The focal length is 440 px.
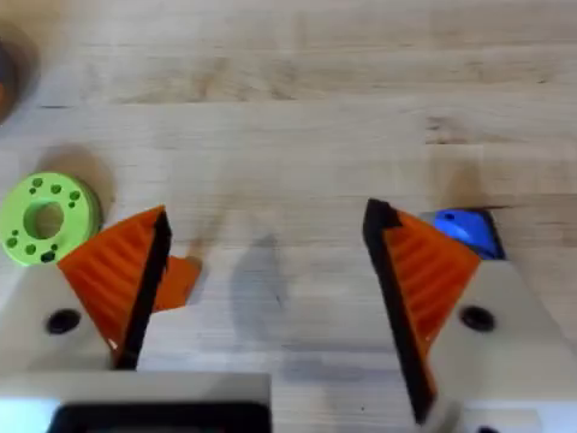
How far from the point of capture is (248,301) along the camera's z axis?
0.392 meters

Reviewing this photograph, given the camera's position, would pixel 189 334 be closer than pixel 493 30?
Yes

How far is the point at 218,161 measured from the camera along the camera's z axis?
42.0cm

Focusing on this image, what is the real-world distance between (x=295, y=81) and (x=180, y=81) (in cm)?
11.6

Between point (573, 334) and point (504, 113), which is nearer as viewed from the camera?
point (573, 334)

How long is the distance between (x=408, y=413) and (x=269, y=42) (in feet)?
1.209

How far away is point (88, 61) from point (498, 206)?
1.401 ft

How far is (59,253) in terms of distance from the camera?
0.382 metres

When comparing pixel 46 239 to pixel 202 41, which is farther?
pixel 202 41

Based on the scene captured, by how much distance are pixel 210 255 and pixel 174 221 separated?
48mm

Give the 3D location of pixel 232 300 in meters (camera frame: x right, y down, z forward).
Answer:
(-0.050, 0.075, 0.392)

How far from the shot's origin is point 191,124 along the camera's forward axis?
429 millimetres

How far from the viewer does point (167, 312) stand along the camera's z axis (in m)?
0.390

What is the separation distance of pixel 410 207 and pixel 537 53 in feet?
0.665

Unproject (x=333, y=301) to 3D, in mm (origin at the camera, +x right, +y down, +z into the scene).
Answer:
(39, 75, 392)

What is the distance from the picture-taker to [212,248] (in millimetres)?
402

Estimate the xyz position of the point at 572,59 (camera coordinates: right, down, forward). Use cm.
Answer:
(27.3, -15.2, 44.2)

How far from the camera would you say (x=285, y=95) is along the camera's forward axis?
435mm

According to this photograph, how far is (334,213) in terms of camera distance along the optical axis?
409 mm

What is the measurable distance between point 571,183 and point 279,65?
0.959 feet

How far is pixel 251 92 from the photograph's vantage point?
436 mm
